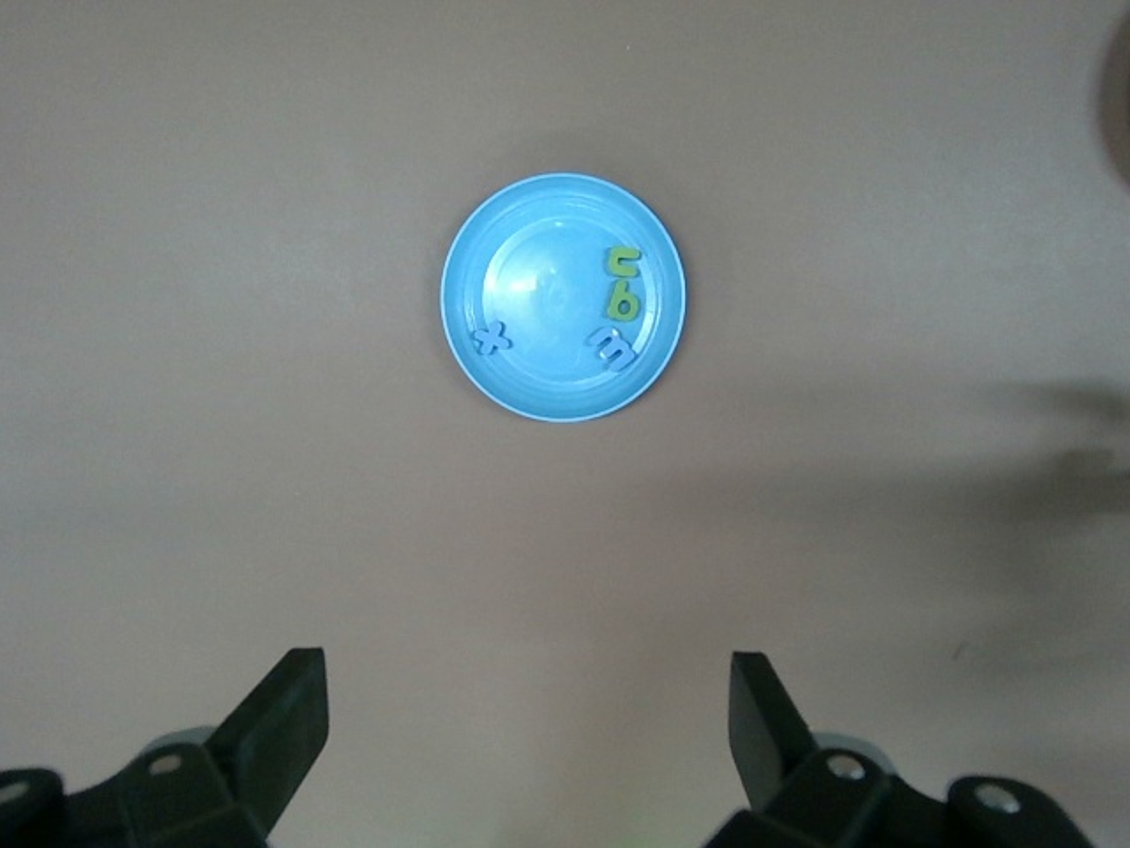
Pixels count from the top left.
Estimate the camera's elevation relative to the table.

59.0cm

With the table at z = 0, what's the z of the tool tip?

43.9cm

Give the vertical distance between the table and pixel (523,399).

1.5cm

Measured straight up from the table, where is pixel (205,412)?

0.0cm

